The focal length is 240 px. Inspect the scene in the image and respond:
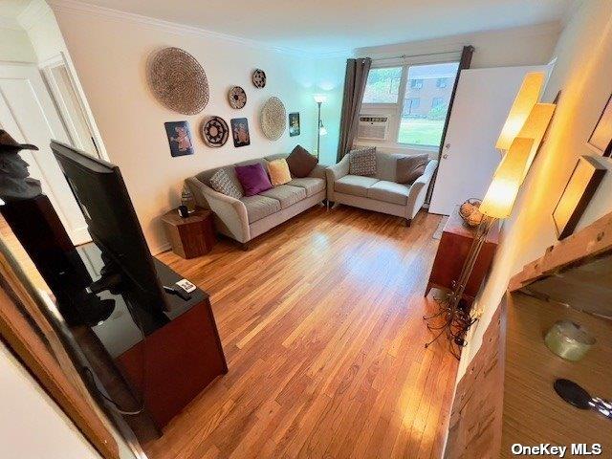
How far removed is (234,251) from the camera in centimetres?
275

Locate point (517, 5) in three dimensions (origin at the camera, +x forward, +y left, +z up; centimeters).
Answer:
(205, -179, 190)

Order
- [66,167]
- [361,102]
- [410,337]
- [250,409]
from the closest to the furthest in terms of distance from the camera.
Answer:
[66,167] → [250,409] → [410,337] → [361,102]

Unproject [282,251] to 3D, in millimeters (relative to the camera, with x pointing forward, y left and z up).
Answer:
(2754, 266, -255)

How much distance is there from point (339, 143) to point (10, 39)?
3.85 meters

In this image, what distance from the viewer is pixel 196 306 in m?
1.13

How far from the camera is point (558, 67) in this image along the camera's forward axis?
1.91 metres

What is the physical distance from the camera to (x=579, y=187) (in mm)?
675

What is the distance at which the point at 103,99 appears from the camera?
2125 mm

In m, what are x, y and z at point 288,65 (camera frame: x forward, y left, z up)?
(3.71, 0.27, 2.51)

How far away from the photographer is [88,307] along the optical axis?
43.4 inches

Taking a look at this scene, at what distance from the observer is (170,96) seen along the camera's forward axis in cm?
249

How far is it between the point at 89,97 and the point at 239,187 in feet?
5.06

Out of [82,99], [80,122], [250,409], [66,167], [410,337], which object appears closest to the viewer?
[66,167]

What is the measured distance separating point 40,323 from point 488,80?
13.7ft

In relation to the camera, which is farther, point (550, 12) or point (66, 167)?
point (550, 12)

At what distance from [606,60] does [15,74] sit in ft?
13.5

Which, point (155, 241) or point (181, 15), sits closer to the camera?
point (181, 15)

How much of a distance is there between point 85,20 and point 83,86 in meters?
0.49

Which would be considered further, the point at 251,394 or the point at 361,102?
the point at 361,102

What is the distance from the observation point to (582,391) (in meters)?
0.51

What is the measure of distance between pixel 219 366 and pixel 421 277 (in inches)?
73.9

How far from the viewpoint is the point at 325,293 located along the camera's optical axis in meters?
2.14
